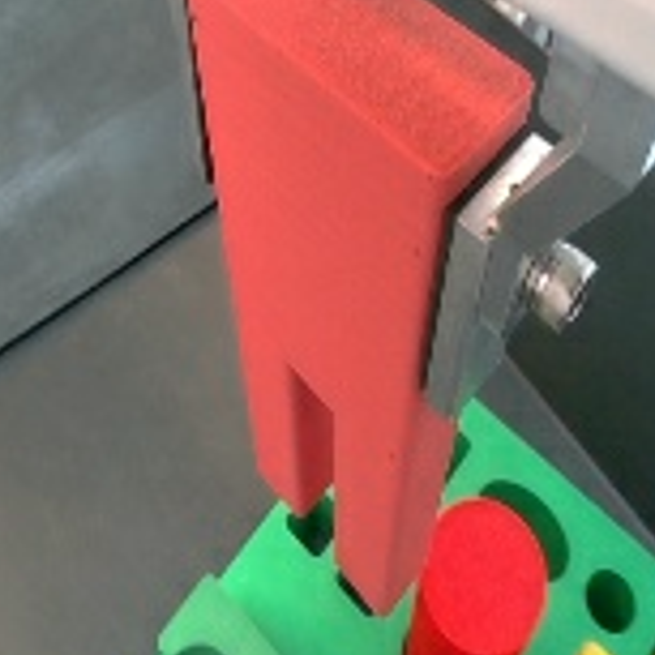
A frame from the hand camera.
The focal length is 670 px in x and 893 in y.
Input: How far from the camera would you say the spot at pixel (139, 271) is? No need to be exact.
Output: 21 in
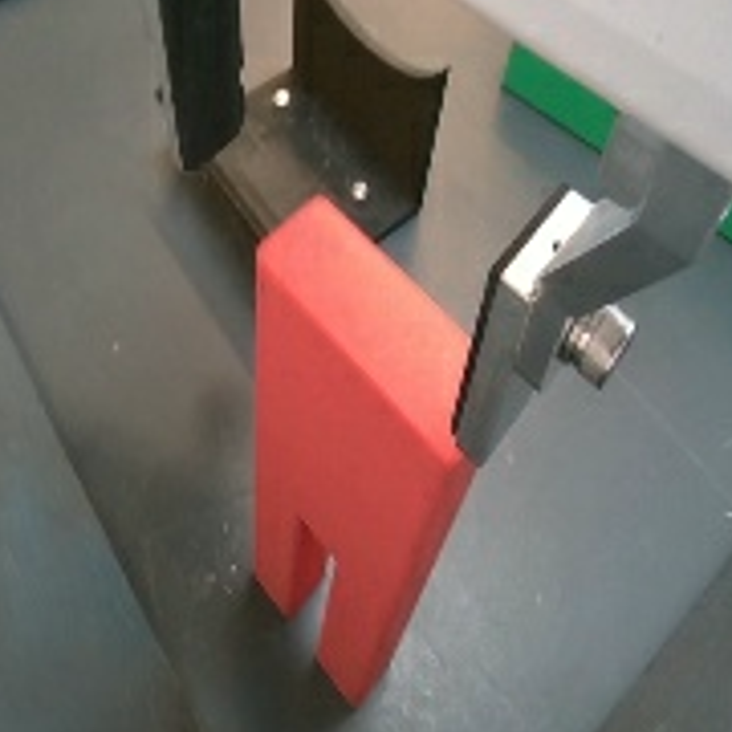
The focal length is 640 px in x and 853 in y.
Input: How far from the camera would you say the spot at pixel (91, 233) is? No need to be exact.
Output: 14 in
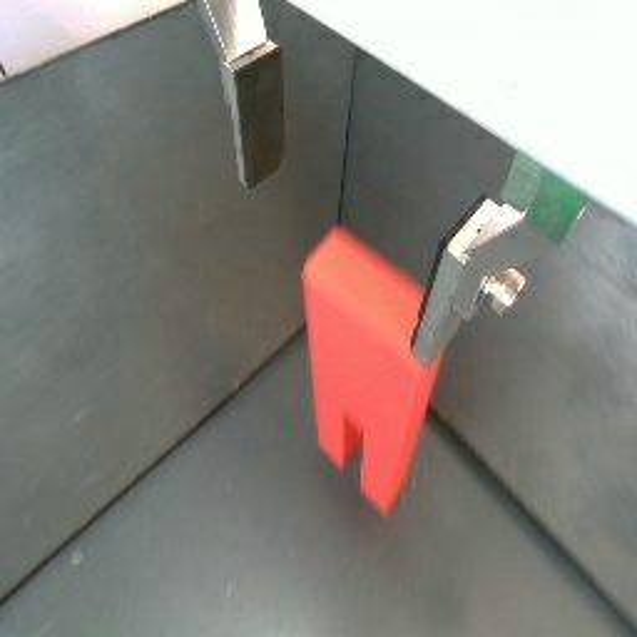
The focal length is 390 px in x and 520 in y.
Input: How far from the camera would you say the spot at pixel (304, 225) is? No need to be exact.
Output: 13 in
